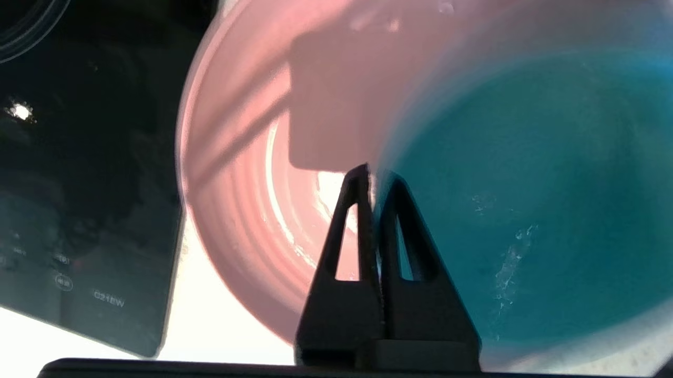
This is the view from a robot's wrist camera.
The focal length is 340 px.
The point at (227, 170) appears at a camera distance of 15 centimeters.
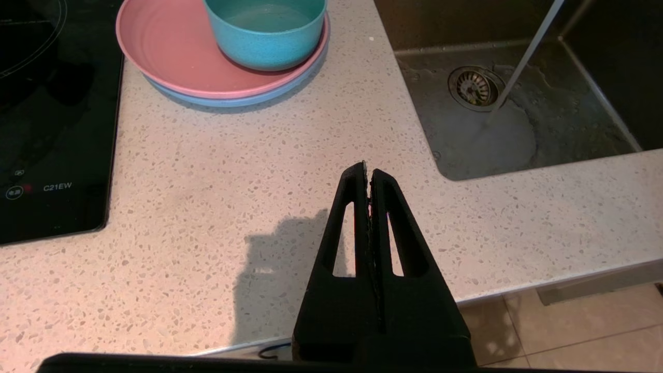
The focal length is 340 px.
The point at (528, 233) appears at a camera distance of 31 centimeters.
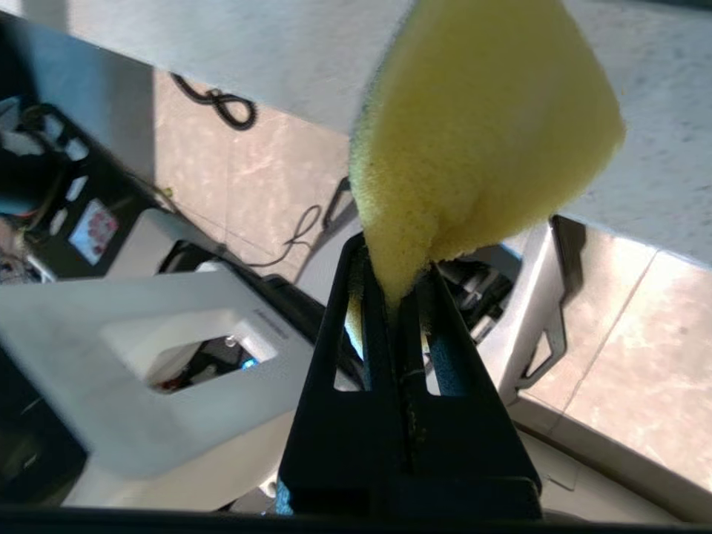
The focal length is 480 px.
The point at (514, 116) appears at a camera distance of 10 centimeters.
